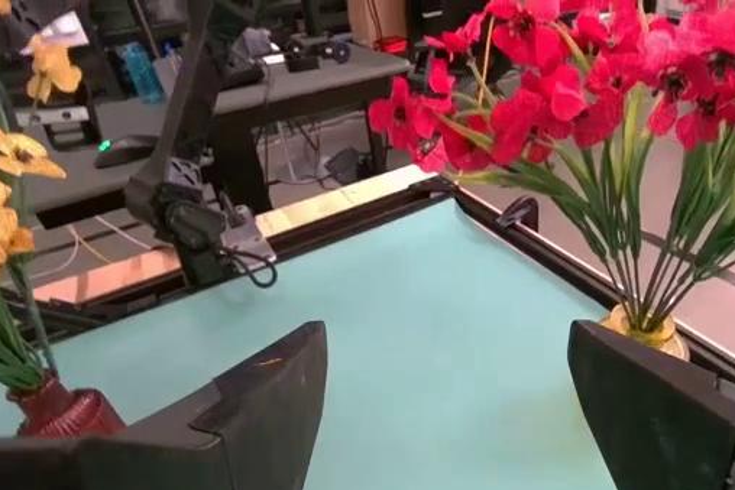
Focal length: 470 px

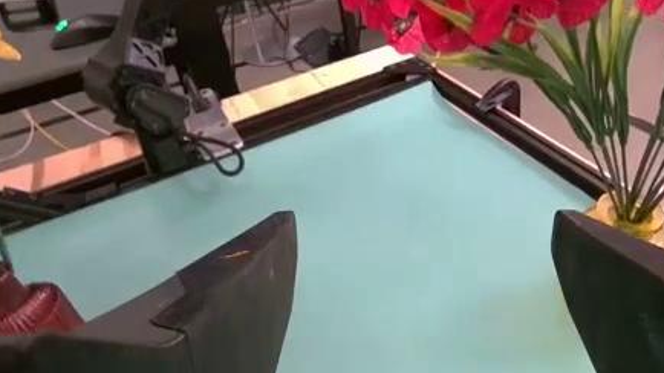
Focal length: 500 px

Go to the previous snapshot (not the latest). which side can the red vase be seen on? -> left
